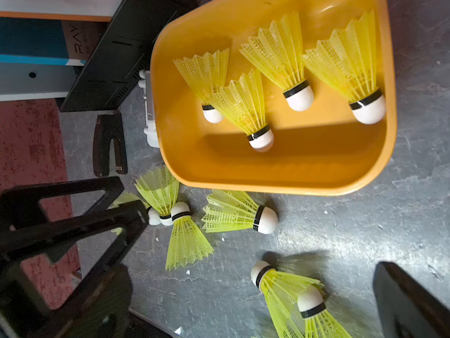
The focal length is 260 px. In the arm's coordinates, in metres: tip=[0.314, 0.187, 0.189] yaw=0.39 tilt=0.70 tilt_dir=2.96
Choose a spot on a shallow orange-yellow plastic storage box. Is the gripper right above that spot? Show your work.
Shallow orange-yellow plastic storage box: at (330, 153)
Going straight down, the gripper lands at: (341, 195)
Error right in the image ≈ -0.030 m
Error up in the image ≈ 0.017 m
Image right, in the arm's axes = (cos(yaw), sin(yaw)) = (cos(0.39), sin(0.39)) = (0.925, 0.380)
Image up, in the arm's axes = (-sin(yaw), cos(yaw)) = (-0.380, 0.925)
Move = error right × image right + error up × image up = -0.030 × (0.925, 0.380) + 0.017 × (-0.380, 0.925) = (-0.034, 0.004) m
Goal = tip + move = (0.314, 0.187) + (-0.034, 0.004) = (0.280, 0.191) m
Distance to move = √((-0.034)² + 0.004²) = 0.034 m
Lined up (within 0.02 m)? 0.034 ≥ 0.02, so no
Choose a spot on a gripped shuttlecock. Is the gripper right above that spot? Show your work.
Gripped shuttlecock: at (343, 59)
Going straight down, the gripper lands at: (341, 195)
Error right in the image ≈ -0.007 m
Error up in the image ≈ 0.091 m
Image right, in the arm's axes = (cos(yaw), sin(yaw)) = (cos(0.39), sin(0.39)) = (0.925, 0.380)
Image up, in the arm's axes = (-sin(yaw), cos(yaw)) = (-0.380, 0.925)
Move = error right × image right + error up × image up = -0.007 × (0.925, 0.380) + 0.091 × (-0.380, 0.925) = (-0.041, 0.082) m
Goal = tip + move = (0.314, 0.187) + (-0.041, 0.082) = (0.273, 0.269) m
Distance to move = √((-0.041)² + 0.082²) = 0.092 m
Lined up (within 0.02 m)? 0.092 ≥ 0.02, so no
